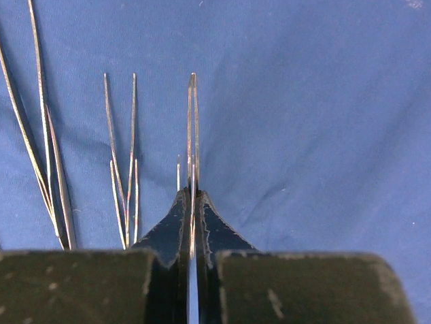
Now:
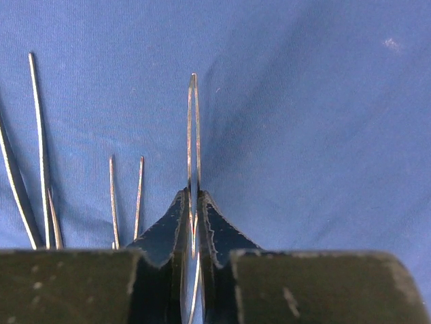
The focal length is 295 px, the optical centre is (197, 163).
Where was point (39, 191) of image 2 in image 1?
[39, 113]
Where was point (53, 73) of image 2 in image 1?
out of view
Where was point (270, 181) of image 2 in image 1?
[257, 97]
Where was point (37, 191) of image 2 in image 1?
[36, 113]
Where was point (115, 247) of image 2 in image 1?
[113, 168]
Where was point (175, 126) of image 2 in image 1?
[164, 42]
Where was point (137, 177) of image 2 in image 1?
[131, 96]
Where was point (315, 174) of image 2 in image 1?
[299, 89]
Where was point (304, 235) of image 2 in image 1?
[293, 154]
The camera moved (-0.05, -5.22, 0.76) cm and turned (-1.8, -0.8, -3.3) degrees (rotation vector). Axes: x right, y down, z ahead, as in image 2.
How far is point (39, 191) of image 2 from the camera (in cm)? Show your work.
Same point in image 1: (39, 113)
Lens distortion: small
Corrected for the turn = (39, 113) rotated by (1.8, 0.8, 3.3) degrees = (47, 95)
Shift in y = 95 - 191 = -96 px
Pixels from centre = 95 - 163 = -68 px
Depth = (focal length * move down - pixels from centre * move ahead) / shift = (295 * (-5.22) - (-68) * 0.76) / (-96) = (-1539.9 - (-51.68)) / (-96) = -1488.22 / (-96) = 15.5 cm
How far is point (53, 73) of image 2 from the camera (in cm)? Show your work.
Same point in image 1: out of view, so can't triangulate
Depth: about 13.3 cm
